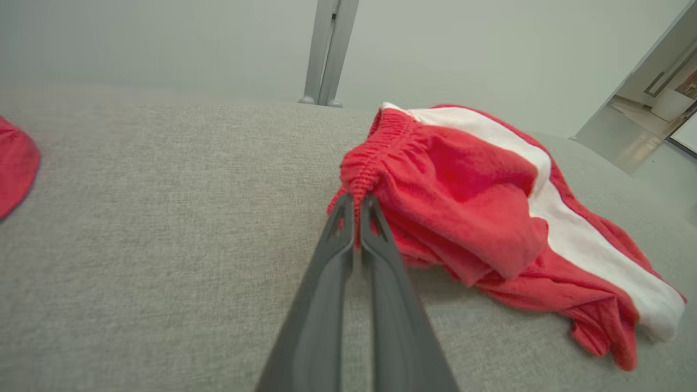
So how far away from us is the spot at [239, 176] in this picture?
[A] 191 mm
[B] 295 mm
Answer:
A
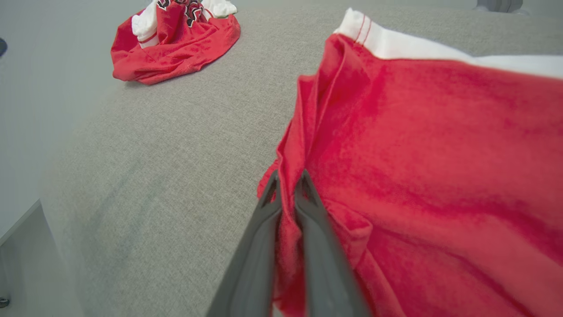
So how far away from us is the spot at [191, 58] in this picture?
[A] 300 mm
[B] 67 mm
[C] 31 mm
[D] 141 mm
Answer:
A
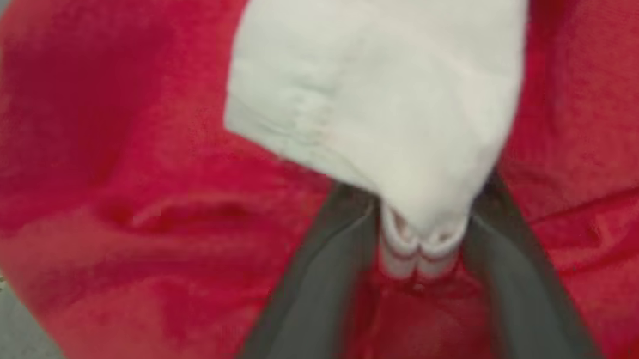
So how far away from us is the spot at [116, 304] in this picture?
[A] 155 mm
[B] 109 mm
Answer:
B
